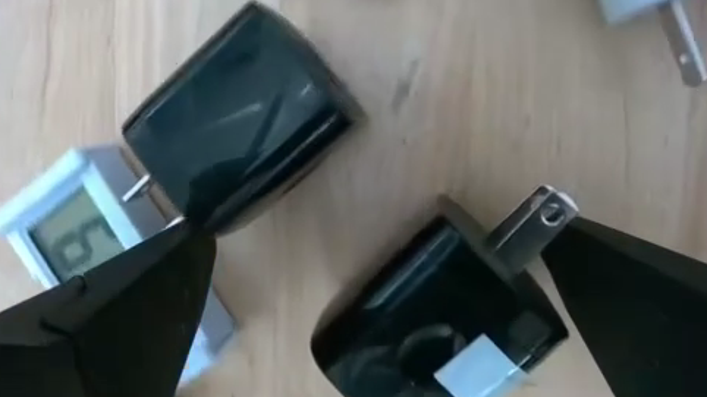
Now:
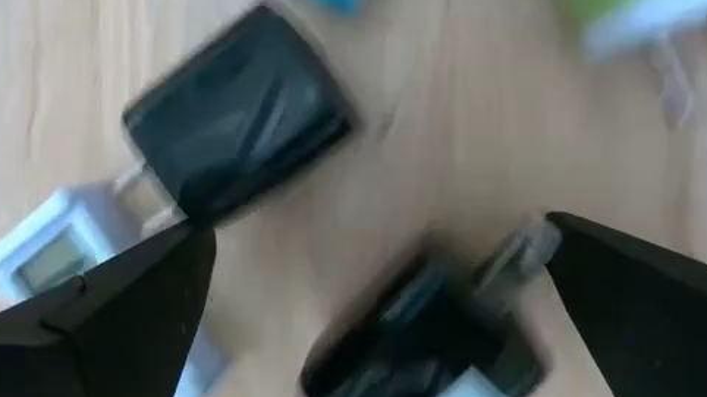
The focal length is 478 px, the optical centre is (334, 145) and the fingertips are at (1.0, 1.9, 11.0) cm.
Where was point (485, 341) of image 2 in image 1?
[497, 305]
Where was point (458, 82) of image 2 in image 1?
[477, 48]
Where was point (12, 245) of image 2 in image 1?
[25, 204]
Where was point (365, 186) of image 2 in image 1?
[381, 153]
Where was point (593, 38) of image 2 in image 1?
[609, 6]
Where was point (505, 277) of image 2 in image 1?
[521, 237]
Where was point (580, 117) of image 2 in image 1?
[597, 82]
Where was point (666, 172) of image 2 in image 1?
[685, 137]
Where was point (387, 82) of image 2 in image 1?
[408, 48]
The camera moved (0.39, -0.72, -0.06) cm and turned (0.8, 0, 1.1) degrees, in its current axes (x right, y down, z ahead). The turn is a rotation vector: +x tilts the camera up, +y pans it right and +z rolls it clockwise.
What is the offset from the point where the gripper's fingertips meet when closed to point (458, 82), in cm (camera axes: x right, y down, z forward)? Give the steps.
Same point in image 1: (477, 48)
Lens distortion: small
Corrected for the turn = (477, 48) rotated by (-0.8, 0, -1.1) degrees = (475, 52)
Shift in y = 52 − 82 = -30 px
Pixels from centre = 52 − 145 = -93 px
Depth = (focal length × move down − pixels from centre × move ahead) ÷ shift = (478 × (-0.72) − (-93) × (-0.06)) ÷ (-30) = (-344.16 − 5.58) ÷ (-30) = -349.74 ÷ (-30) = 11.7 cm
Right of the camera = (x − centre x) × depth ÷ focal length = (458 − 334) × 11.7 ÷ 478 = 3.0 cm
Down from the camera = (y − centre y) × depth ÷ focal length = (82 − 145) × 11.7 ÷ 478 = -1.5 cm
Offset = (right, down, depth) − fingertips = (3.0, -1.5, 11.7) − (1.0, 1.9, 11.0) = (2.0, -3.4, 0.7) cm
Between the fingers? no
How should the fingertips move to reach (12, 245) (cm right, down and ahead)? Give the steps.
Same point in image 1: (25, 204)
Lens distortion: small
Corrected for the turn = (25, 204) rotated by (-0.8, 0, -1.1) degrees = (26, 217)
Shift in y = 217 − 245 = -28 px
Pixels from centre = 217 − 145 = 72 px
Depth = (focal length × move down − pixels from centre × move ahead) ÷ shift = (478 × (-0.72) − 72 × (-0.06)) ÷ (-28) = (-344.16 − (-4.32)) ÷ (-28) = -339.84 ÷ (-28) = 12.1 cm
Right of the camera ≈ -8.3 cm
Down from the camera ≈ 2.6 cm
Offset = (right, down, depth) − fingertips = (-8.3, 2.6, 12.1) − (1.0, 1.9, 11.0) = (-9.3, 0.7, 1.1) cm
Between the fingers? no
